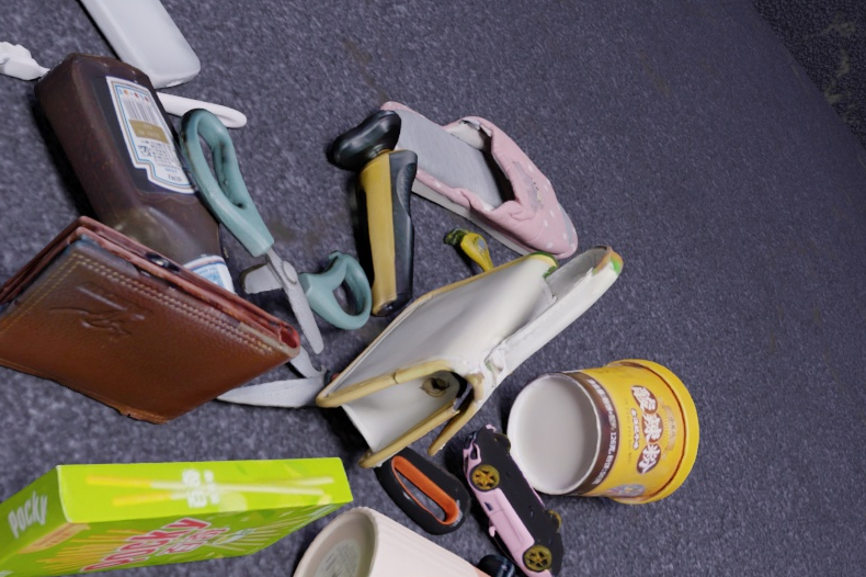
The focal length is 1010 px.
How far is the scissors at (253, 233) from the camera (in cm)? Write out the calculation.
Edges: (180, 130), (367, 321)
True span parallel to the image plane ≈ 17.0 cm
Span in the image = √((367 - 180)² + (321 - 130)²) = 267 px
Distance from the camera = focal length × true span / span in the image = 1010 × 17.0 / 267 = 64.3 cm
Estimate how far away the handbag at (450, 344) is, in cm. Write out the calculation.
Edges: (367, 468), (602, 246)
True span parallel to the image plane ≈ 20.0 cm
Span in the image = √((602 - 367)² + (468 - 246)²) = 323 px
Distance from the camera = focal length × true span / span in the image = 1010 × 20.0 / 323 = 62.5 cm
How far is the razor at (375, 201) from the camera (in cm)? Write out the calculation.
Edges: (362, 121), (411, 298)
True span parallel to the image plane ≈ 13.9 cm
Span in the image = √((411 - 362)² + (298 - 121)²) = 184 px
Distance from the camera = focal length × true span / span in the image = 1010 × 13.9 / 184 = 76.3 cm
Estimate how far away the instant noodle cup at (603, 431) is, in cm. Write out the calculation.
Edges: (506, 433), (700, 435)
True span parallel to the image plane ≈ 15.3 cm
Span in the image = √((700 - 506)² + (435 - 433)²) = 194 px
Distance from the camera = focal length × true span / span in the image = 1010 × 15.3 / 194 = 79.7 cm
